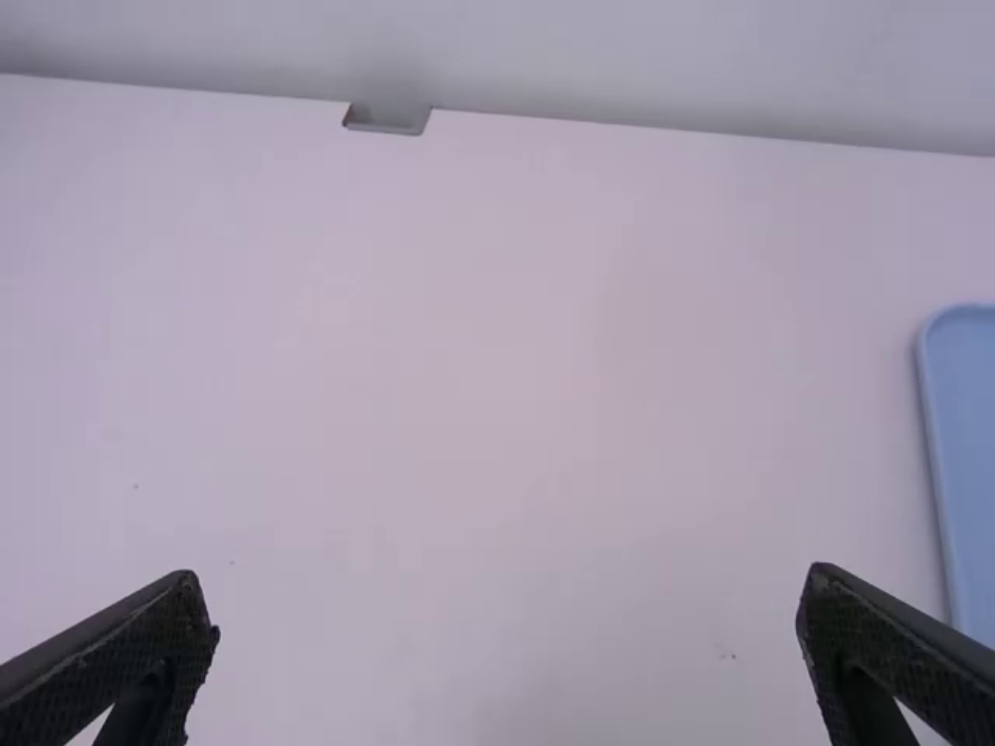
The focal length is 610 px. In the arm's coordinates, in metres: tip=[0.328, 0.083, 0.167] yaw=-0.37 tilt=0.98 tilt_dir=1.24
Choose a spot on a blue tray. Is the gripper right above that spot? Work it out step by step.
Blue tray: at (955, 350)
Going straight down, the gripper lands at: (531, 688)
Error right in the image: about 0.241 m
Error up in the image: about 0.166 m
Image right, in the arm's axes = (cos(yaw), sin(yaw)) = (cos(-0.37), sin(-0.37)) = (0.932, -0.362)
Image up, in the arm's axes = (-sin(yaw), cos(yaw)) = (0.362, 0.932)
Move = error right * image right + error up * image up = 0.241 * (0.932, -0.362) + 0.166 * (0.362, 0.932) = (0.285, 0.067) m
New position = tip + move = (0.328, 0.083) + (0.285, 0.067) = (0.613, 0.150) m
Length of the move = sqrt(0.285^2 + 0.067^2) = 0.293 m
Lined up (within 0.02 m)? 0.293 >= 0.02, so no
